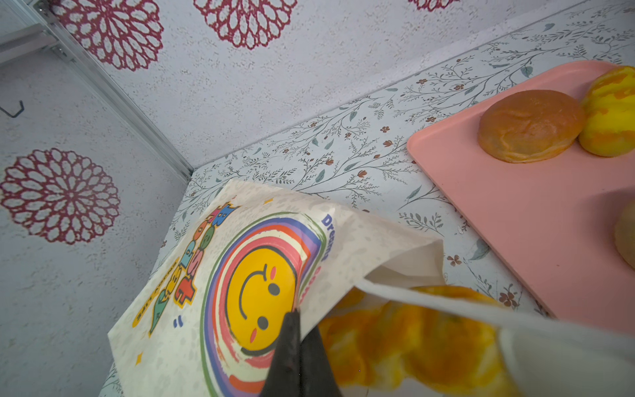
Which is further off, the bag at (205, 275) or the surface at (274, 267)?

The bag at (205, 275)

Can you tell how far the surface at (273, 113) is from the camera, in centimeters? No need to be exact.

58cm

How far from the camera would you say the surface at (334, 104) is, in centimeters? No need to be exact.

56cm

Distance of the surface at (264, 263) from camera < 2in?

Nope

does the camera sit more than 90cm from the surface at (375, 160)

Nope

